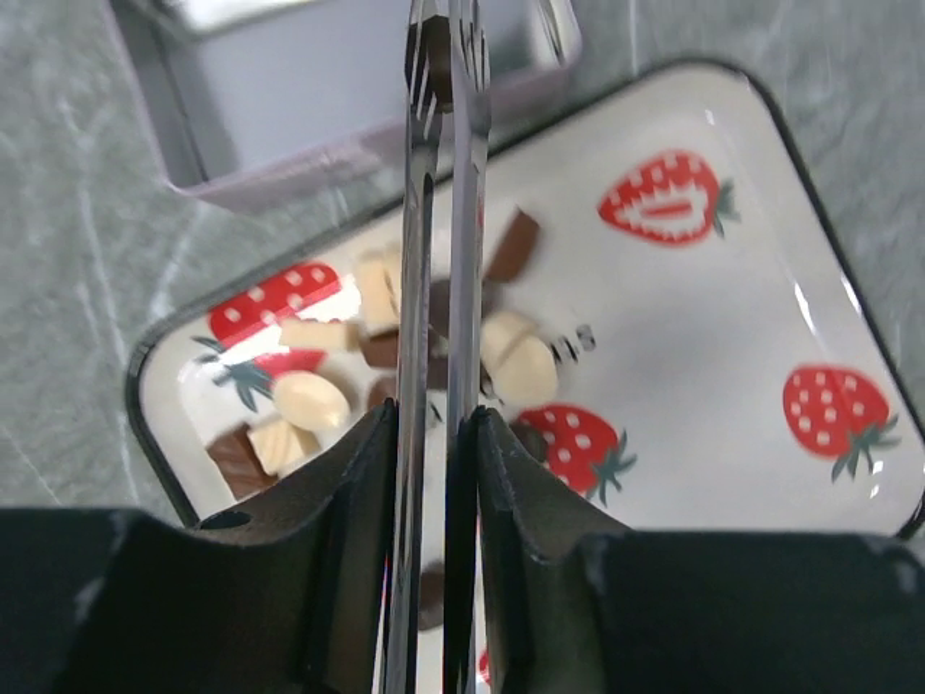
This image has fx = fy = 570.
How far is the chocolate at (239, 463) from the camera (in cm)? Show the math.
Physical size ≈ 1.9 cm
Edge pixels: (222, 473), (255, 455)
Size in pixels = √((255 - 222)² + (473 - 455)²) = 38 px
Distance = focal length · physical size / size in pixels = 570 · 1.9 / 38 = 28.5 cm
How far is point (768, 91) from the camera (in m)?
0.26
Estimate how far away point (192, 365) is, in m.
0.29
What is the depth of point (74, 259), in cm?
29.9
